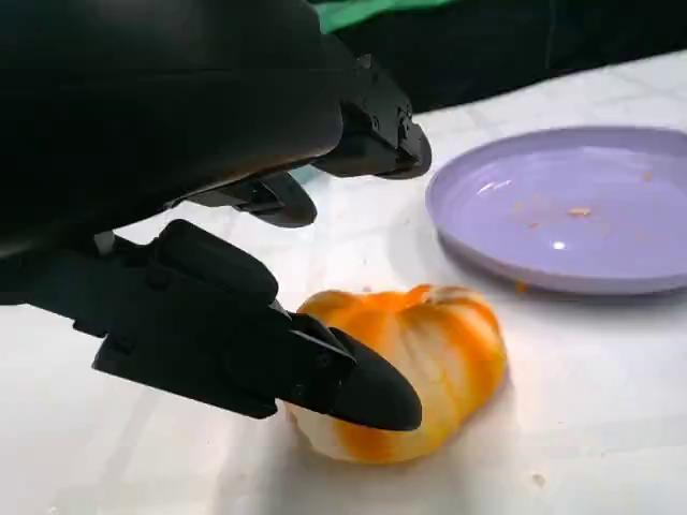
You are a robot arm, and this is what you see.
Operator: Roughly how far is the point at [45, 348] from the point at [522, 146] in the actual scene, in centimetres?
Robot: Roughly 39.5 cm in a straight line.
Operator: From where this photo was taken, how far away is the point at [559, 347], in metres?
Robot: Roughly 0.208 m.
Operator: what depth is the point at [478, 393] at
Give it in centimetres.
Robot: Close to 17.1 cm.
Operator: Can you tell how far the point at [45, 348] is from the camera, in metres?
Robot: 0.293 m.
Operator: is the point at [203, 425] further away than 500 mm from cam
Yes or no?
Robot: No
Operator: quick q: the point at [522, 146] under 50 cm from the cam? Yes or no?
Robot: Yes
